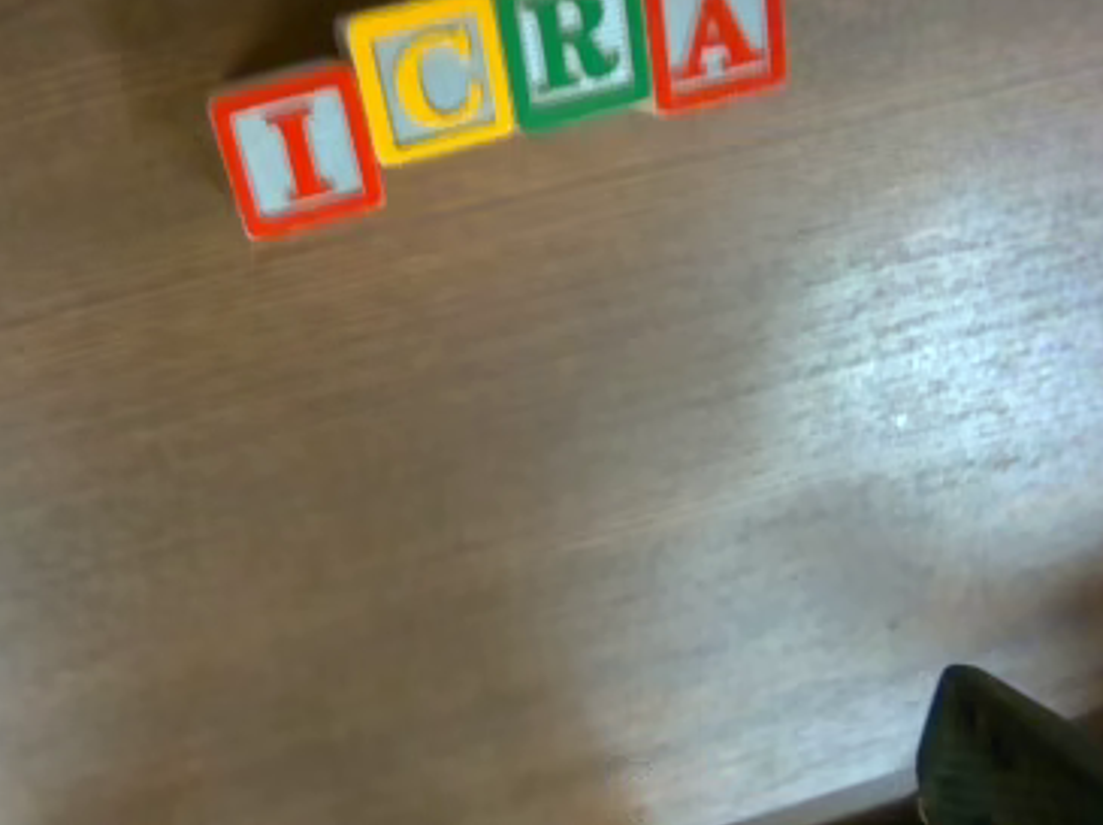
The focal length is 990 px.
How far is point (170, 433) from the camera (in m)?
0.25
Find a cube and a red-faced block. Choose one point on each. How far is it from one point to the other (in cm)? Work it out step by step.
Cube: pixel (569, 4), depth: about 19.6 cm
Red-faced block: pixel (306, 182), depth: about 20.2 cm
Offset across the image: about 6.4 cm
Depth offset = 20.2 - 19.6 = 0.6 cm
Total distance = sqrt(offset across the image^2 + depth offset^2) = sqrt(6.4^2 + 0.6^2) = 6.4 cm
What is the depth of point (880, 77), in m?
0.24
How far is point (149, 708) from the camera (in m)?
0.28
